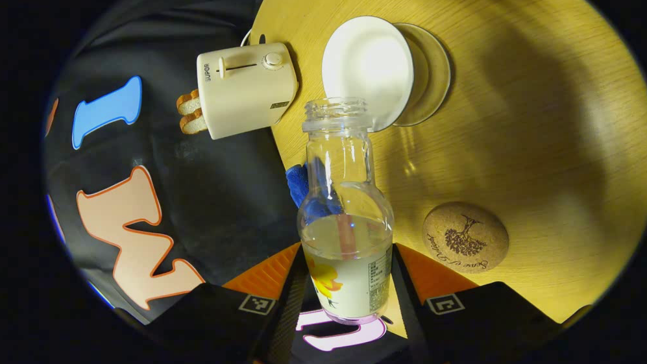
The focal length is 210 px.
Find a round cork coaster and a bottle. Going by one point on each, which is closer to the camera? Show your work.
Round cork coaster: pixel (455, 228), depth ≈ 15.3 cm
Bottle: pixel (346, 214), depth ≈ 9.8 cm
Depths: 9.8 < 15.3
Closer: bottle
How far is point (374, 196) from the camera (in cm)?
10.5
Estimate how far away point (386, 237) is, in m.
0.103
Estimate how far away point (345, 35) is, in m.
0.118
